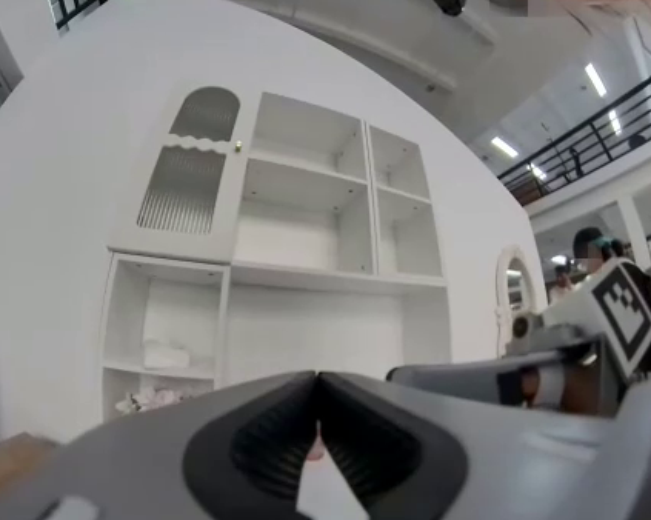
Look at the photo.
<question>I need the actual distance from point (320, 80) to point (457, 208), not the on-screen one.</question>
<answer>115.4 cm.</answer>
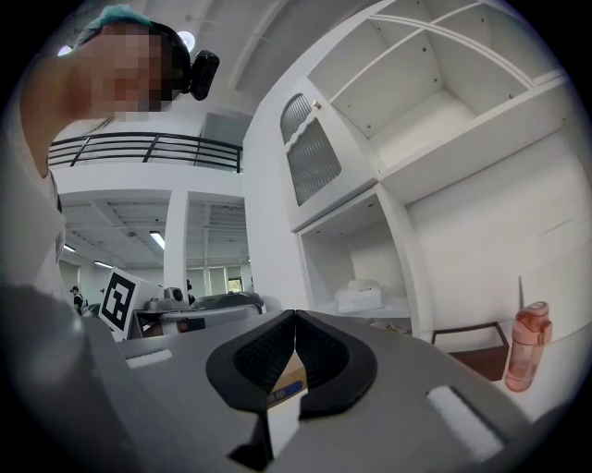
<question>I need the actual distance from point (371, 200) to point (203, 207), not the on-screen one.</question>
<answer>236.2 cm.</answer>
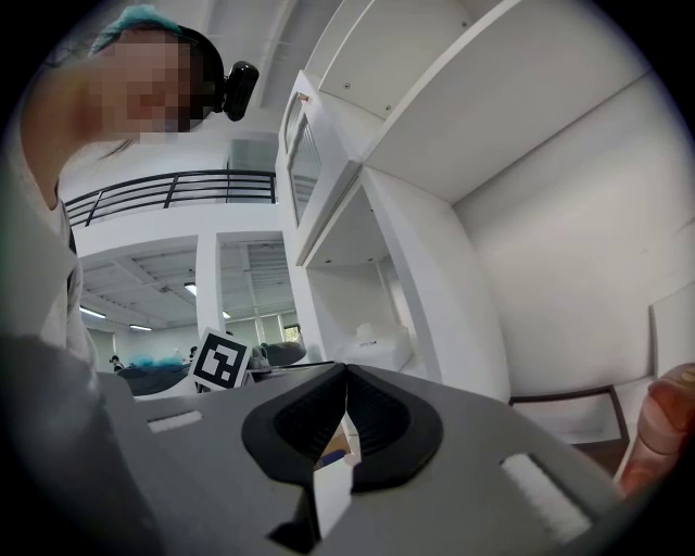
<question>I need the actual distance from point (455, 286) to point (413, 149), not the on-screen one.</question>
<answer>17.0 cm.</answer>
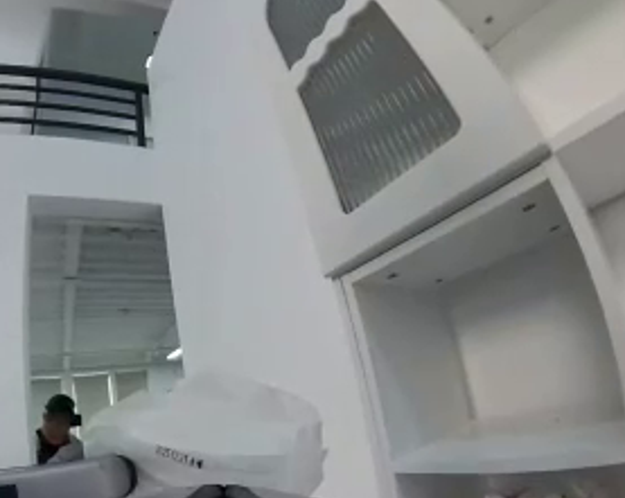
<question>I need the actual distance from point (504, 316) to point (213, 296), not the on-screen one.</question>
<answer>105.0 cm.</answer>
